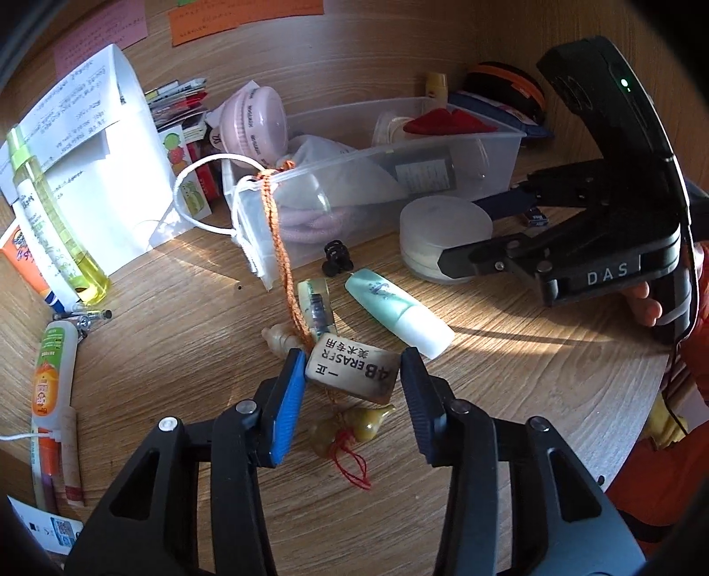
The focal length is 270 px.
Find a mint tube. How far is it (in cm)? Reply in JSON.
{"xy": [397, 309], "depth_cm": 14.5}
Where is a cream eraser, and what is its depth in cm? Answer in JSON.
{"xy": [352, 370], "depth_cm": 11.5}
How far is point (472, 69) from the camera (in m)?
0.34
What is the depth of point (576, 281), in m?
0.08
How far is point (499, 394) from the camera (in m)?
0.12
